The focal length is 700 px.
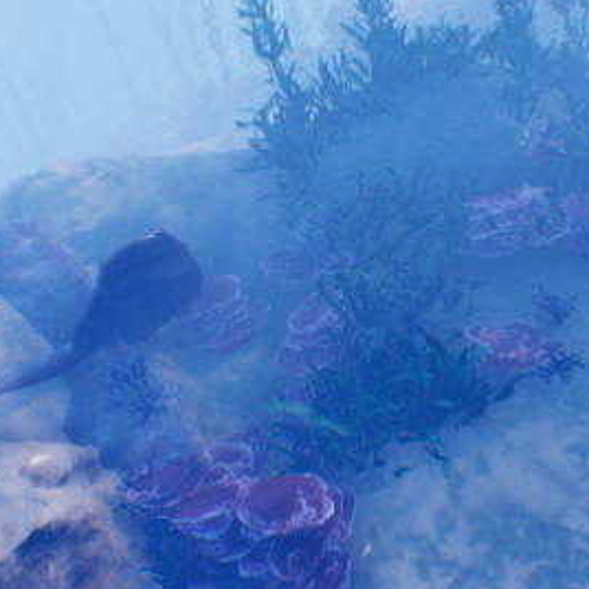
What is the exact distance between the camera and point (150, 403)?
9.09 meters

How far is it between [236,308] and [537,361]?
14.2 feet

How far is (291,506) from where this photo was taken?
7113 millimetres

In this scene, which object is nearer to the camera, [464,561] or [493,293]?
[464,561]

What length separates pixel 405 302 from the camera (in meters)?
9.67

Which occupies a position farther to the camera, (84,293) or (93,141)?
(93,141)

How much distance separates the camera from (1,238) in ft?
35.2

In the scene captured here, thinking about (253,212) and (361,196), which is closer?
(361,196)

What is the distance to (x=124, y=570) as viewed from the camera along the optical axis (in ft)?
25.4

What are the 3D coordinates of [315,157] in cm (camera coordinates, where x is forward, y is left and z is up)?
(1223, -41, 246)

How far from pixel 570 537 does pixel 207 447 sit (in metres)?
4.23

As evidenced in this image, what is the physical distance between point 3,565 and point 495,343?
19.0ft

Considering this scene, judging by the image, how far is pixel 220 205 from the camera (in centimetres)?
1228

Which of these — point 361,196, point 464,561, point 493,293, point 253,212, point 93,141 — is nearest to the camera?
point 464,561

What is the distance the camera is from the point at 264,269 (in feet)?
37.6

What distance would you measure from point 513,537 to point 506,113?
7.12m

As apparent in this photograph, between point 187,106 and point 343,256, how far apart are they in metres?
32.5

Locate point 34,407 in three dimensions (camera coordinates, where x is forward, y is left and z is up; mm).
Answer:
(9008, 3157, -1342)

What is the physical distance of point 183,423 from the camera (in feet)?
29.3

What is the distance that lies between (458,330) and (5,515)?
5.39 meters

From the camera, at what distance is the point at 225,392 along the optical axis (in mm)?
9925

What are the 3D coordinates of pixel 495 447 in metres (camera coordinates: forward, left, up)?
(7.97, -2.30, -1.69)

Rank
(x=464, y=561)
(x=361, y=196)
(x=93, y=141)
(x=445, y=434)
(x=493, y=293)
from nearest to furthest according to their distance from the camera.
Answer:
(x=464, y=561), (x=445, y=434), (x=493, y=293), (x=361, y=196), (x=93, y=141)
